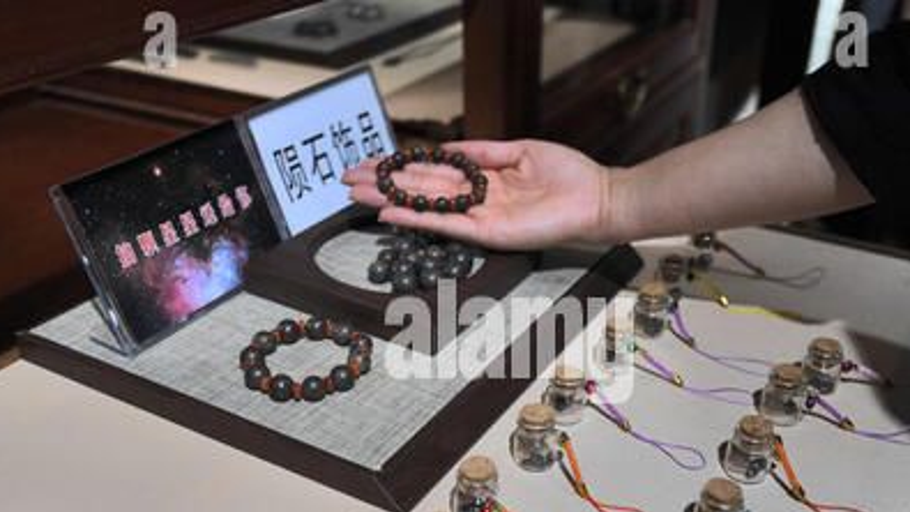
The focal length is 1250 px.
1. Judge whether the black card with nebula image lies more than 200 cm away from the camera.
no
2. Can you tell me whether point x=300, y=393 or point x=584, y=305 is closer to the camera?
Point x=300, y=393, it seems.
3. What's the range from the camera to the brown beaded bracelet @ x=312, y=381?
About 64.9 cm.
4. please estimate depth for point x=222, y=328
Roughly 70.8 cm.
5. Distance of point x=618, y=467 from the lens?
I'd say 64.4 cm.
